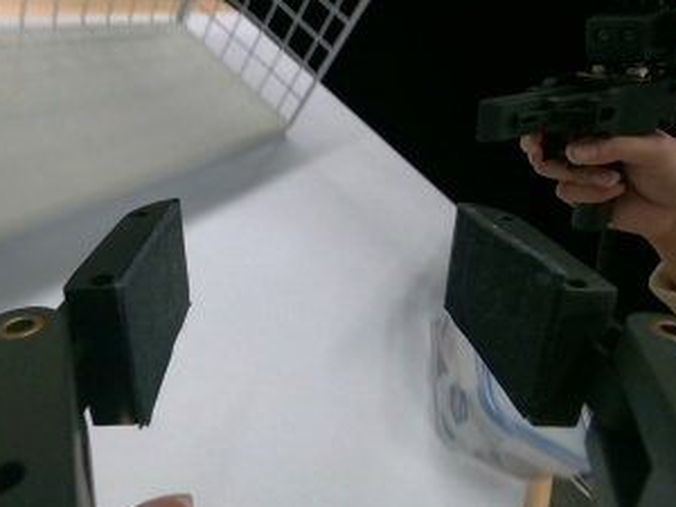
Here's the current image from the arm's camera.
**Question:** Measure the surface at (264, 149) to the surface at (217, 84), straight line. In mm, please. Leave out the unit.
**Answer:** 72

**Question:** Measure the surface at (280, 438) to the surface at (143, 321), straight line. In mm, please. Leave out the unit.
**Answer:** 193

**Question:** Measure the surface at (129, 478) to the surface at (636, 467), straight line. In mm, please. Leave out the unit.
**Answer:** 194

